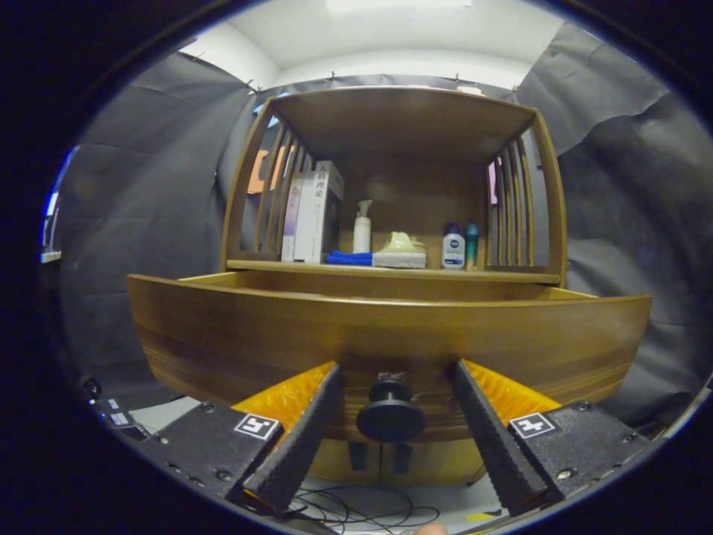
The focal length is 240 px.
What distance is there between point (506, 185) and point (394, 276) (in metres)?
0.41

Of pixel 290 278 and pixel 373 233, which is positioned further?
pixel 373 233

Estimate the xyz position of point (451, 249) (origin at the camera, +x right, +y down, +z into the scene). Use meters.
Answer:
(0.246, -0.056, 0.591)

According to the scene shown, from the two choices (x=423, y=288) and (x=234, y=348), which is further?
(x=423, y=288)

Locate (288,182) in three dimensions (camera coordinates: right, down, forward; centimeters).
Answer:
(-17.3, -23.4, 53.4)

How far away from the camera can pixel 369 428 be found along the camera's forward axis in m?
0.10

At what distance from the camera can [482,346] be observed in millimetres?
131

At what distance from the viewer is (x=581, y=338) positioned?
11.9cm

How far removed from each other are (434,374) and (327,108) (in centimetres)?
56.4

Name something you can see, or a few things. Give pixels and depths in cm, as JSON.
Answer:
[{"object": "small white bottle", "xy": [453, 250], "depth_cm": 58.9}, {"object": "blue cloth", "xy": [348, 257], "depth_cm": 53.0}, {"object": "white pump bottle", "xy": [362, 227], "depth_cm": 61.6}, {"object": "tissue pack", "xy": [399, 253], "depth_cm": 31.9}, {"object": "dark round knob", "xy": [391, 418], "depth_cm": 9.4}, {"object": "countertop", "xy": [258, 264], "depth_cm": 34.2}]

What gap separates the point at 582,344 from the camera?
11.9 cm

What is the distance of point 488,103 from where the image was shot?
0.30 m

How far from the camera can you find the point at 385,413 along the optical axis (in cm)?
9.4

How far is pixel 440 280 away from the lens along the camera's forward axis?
321mm

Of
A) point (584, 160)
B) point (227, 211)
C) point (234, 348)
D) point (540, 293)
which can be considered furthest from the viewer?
point (584, 160)

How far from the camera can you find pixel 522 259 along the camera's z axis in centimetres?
41.0

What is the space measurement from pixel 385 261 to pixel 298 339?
0.651 feet

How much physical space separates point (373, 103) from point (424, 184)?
32.7 cm
